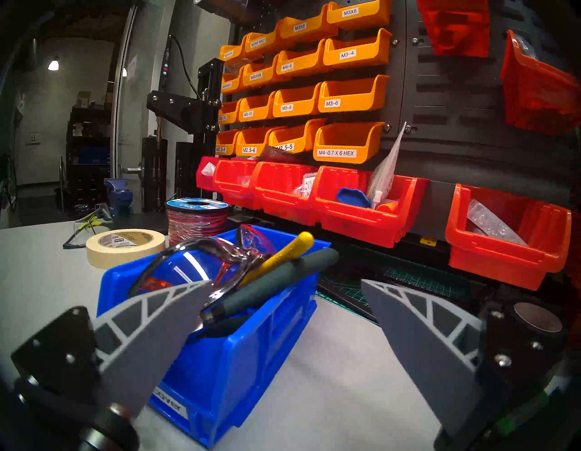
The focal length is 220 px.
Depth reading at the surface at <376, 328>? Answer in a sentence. It's 8.5 inches away.
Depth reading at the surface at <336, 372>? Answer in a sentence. It's 6.3 inches away.
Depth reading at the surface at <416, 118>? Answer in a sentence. It's 12.7 inches away.
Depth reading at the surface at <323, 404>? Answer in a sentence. It's 5.2 inches away.
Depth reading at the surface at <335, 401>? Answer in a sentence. It's 5.3 inches away.
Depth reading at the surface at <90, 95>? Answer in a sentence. It's 113.8 inches away.
